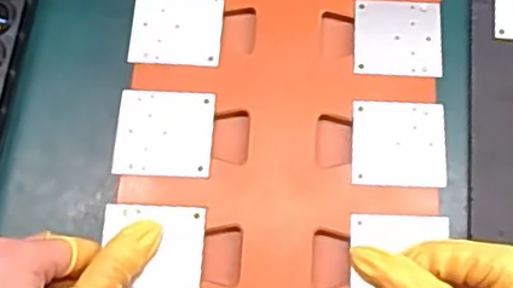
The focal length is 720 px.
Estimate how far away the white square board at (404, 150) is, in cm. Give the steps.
Edges: (351, 144), (445, 144)
Actual size ~ 4.8 cm
Apparent size = 445 - 351 = 94 px
Distance from the camera = focal length * actual size / apparent size = 720 * 4.8 / 94 = 36.8 cm
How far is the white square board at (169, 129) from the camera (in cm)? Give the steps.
Edges: (115, 135), (212, 135)
Actual size ~ 4.9 cm
Apparent size = 212 - 115 = 97 px
Distance from the camera = focal length * actual size / apparent size = 720 * 4.9 / 97 = 36.4 cm
